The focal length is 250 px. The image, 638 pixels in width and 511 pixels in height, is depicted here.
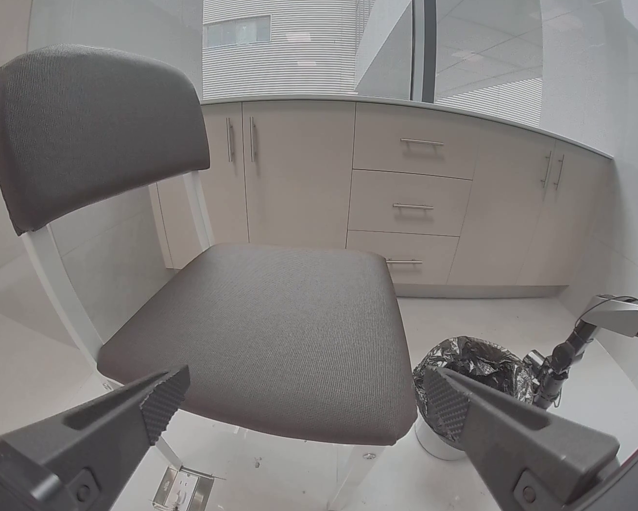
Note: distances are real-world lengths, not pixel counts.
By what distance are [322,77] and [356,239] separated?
885mm

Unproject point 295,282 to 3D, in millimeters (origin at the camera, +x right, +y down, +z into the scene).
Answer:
(-36, 43, 391)

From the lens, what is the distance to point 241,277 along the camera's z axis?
15.66 inches

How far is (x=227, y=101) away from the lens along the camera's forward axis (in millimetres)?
722

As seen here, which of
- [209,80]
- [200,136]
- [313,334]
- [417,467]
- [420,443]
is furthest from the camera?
[209,80]

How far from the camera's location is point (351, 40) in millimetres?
1030

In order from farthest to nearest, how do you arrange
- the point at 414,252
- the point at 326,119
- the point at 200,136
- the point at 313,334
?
the point at 414,252, the point at 326,119, the point at 200,136, the point at 313,334

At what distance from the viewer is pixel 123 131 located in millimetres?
242

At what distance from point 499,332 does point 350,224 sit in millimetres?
771

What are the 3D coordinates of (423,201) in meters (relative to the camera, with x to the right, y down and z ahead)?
(0.377, -0.193, 0.861)

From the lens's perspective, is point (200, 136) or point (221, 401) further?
point (200, 136)

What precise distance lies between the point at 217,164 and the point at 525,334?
4.609 feet

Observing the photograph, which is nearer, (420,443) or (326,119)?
(420,443)

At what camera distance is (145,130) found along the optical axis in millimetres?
280

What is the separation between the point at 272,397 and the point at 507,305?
1.290 m

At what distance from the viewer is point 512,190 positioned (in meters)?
0.821

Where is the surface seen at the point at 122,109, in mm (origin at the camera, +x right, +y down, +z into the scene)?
(-248, -185, 234)

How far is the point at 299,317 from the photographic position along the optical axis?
0.316m

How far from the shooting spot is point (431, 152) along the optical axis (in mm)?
781

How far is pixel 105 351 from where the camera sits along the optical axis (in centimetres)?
23.3

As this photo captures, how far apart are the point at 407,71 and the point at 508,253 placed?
40.26 inches

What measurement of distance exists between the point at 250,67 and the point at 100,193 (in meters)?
1.273

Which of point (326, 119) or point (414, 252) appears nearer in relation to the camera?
point (326, 119)
